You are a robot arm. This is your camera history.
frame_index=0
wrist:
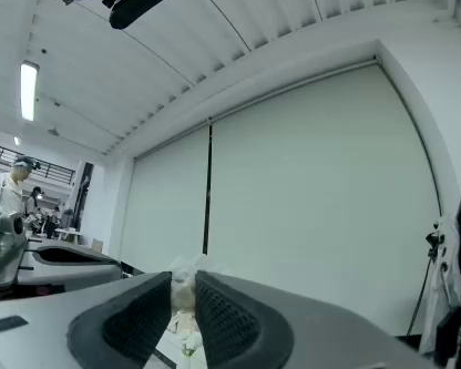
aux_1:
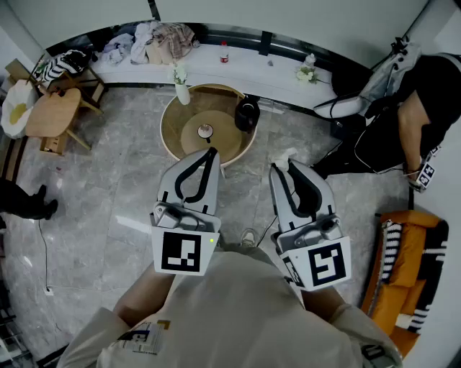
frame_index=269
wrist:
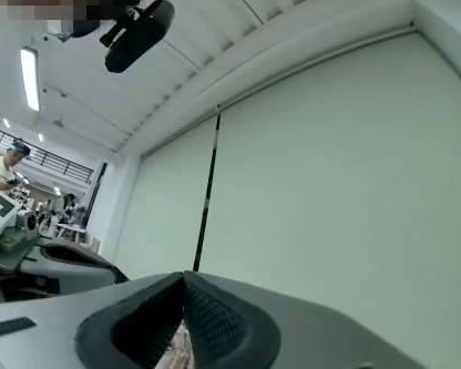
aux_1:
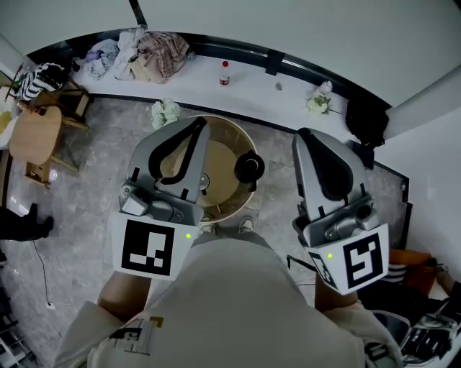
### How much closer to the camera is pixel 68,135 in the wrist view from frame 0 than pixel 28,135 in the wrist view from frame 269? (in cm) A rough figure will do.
169 cm

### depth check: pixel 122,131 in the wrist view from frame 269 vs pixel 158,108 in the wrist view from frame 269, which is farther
Pixel 122,131 in the wrist view from frame 269

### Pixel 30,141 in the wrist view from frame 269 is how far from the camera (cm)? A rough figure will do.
433 cm

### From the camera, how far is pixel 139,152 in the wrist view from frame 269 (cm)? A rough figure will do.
262 cm

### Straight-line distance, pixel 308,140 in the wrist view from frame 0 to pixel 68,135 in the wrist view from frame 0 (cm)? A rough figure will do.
395 cm

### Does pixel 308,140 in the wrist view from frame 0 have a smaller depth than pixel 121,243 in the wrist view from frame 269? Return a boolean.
True

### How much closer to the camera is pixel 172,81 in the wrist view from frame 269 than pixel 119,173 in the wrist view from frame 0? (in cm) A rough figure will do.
95 cm

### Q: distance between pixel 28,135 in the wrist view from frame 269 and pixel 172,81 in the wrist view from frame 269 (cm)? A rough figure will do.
874 cm

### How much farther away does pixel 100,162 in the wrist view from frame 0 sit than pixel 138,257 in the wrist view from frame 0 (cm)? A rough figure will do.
113 cm

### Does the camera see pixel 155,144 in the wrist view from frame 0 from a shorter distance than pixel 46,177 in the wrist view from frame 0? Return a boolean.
True

